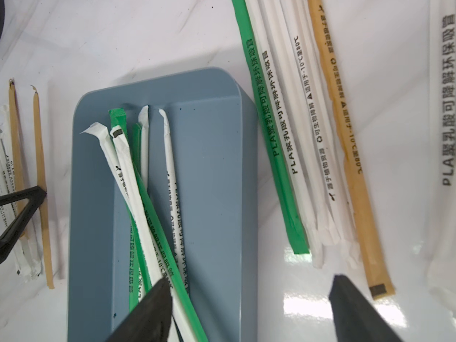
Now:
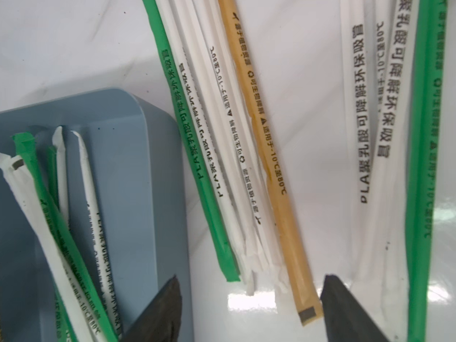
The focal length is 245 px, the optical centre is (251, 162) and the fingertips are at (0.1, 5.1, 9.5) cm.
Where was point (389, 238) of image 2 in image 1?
out of view
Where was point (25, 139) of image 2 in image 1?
[119, 114]
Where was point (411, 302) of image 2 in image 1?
out of view
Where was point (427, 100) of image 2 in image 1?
out of view
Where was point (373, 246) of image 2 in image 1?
out of view
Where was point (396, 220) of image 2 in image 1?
out of view
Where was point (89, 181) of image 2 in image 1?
[170, 155]
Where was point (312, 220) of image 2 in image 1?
[387, 200]
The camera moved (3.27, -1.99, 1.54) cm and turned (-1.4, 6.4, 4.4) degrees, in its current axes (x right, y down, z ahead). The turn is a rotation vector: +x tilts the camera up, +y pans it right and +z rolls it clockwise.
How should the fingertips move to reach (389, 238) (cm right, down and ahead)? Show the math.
In image 1: out of view, so can't triangulate
Depth ~ 12.8 cm
Right of the camera ~ 7.2 cm
Down from the camera ~ 3.7 cm
From the fingertips = (right, down, depth) - fingertips = (7.2, 3.7, 12.8) - (0.1, 5.1, 9.5) = (7.1, -1.4, 3.3) cm
Between the fingers? no
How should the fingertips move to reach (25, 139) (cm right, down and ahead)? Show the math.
In image 1: (119, 114)
Lens distortion: small
With the camera's turn undone = (119, 114) rotated by (1.4, -6.4, -4.4) degrees = (77, 116)
Disparity in x = 77 - 25 = 52 px
Pixels from centre = 77 - 251 = -174 px
Depth = (focal length * move right - pixels from centre * move ahead) / disparity = (245 * 3.27 - (-174) * 1.54) / 52 = (801.15 - (-267.96)) / 52 = 1069.11 / 52 = 20.6 cm
Right of the camera ~ -19.1 cm
Down from the camera ~ -1.7 cm
From the fingertips = (right, down, depth) - fingertips = (-19.1, -1.7, 20.6) - (0.1, 5.1, 9.5) = (-19.2, -6.8, 11.1) cm
Between the fingers? no
